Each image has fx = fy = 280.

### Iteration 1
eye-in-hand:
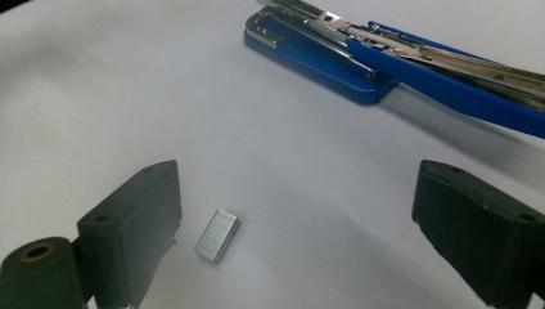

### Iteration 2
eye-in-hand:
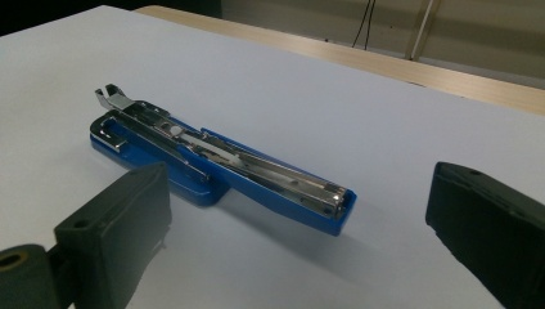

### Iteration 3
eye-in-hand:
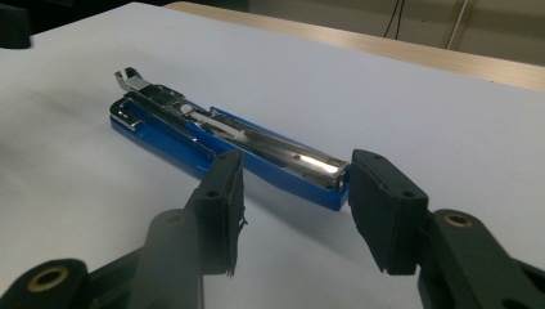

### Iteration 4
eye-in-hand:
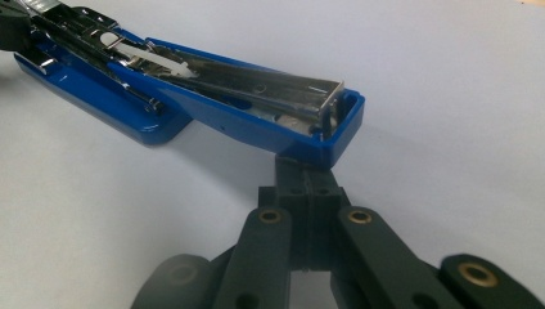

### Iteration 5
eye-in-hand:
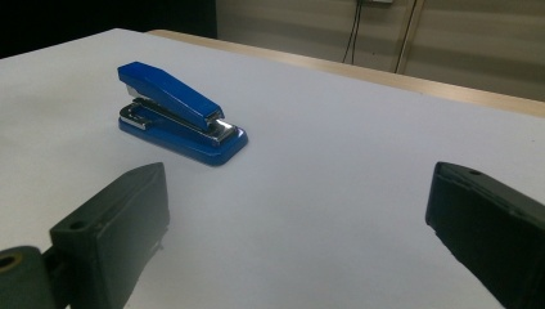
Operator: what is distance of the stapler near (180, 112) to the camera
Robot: 24.2cm
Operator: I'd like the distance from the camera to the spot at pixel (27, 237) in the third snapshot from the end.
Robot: 16.8cm
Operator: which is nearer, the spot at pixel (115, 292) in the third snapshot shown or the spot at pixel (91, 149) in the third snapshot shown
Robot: the spot at pixel (115, 292) in the third snapshot shown
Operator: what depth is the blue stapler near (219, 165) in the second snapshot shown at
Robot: 16.9cm
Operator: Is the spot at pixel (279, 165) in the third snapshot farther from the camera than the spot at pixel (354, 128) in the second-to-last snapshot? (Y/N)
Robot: Y
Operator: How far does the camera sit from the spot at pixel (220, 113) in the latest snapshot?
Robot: 24.7cm
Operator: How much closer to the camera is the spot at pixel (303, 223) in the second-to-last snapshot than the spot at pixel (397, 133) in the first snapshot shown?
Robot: 8.9cm
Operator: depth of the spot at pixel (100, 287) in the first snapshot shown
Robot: 6.0cm
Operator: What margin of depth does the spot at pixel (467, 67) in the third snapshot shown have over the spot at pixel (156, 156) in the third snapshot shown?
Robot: 10.6cm
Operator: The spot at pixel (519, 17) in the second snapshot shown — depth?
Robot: 104.3cm
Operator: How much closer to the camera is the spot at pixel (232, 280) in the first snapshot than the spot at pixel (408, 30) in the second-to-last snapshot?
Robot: 5.1cm
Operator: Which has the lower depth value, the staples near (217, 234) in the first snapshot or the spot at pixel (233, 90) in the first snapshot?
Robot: the staples near (217, 234) in the first snapshot
